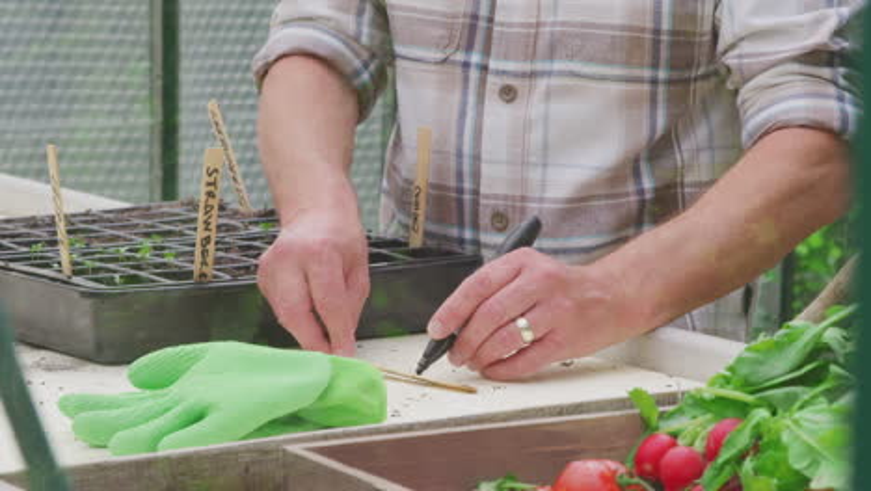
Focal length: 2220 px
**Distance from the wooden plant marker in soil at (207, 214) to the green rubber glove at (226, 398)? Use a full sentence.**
Going straight from the green rubber glove at (226, 398) to the wooden plant marker in soil at (207, 214) covers 33 cm.

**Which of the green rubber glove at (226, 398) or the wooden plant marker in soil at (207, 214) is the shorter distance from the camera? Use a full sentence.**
Comparing how far the green rubber glove at (226, 398) and the wooden plant marker in soil at (207, 214) are from the camera, the nearer is the green rubber glove.

